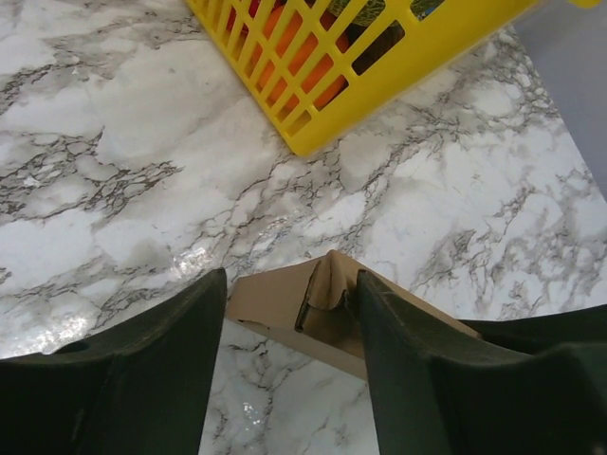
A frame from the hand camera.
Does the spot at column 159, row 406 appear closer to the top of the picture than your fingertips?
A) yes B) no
B
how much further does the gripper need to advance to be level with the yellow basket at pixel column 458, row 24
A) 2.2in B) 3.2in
B
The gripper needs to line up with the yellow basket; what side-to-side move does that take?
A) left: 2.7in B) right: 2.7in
B
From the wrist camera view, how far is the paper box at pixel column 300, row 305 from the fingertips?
0.5in.
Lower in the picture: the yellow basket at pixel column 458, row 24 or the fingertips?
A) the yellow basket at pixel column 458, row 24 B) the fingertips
B
